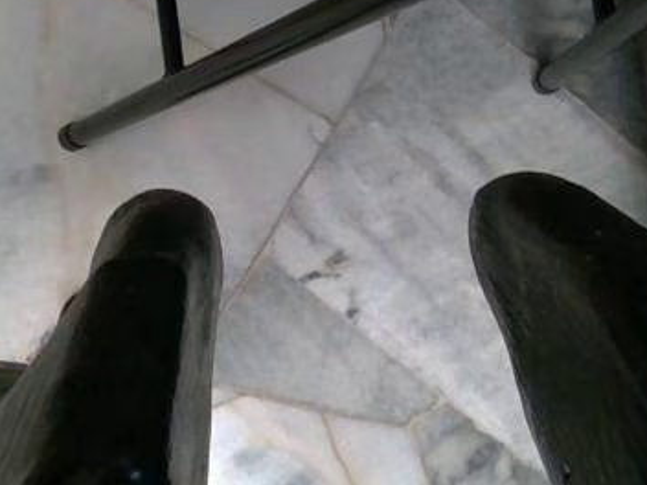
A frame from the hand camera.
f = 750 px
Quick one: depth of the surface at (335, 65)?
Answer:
666 mm.
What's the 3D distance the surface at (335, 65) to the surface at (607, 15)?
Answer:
I get 236 mm.
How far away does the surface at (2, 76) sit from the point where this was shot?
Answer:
The camera is 613 mm from the surface at (2, 76).
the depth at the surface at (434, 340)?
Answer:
It's about 688 mm away.
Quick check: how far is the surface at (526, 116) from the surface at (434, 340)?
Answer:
I get 224 mm.
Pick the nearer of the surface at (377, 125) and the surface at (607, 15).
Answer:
That would be the surface at (607, 15).
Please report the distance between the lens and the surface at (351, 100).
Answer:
The depth is 669 mm.
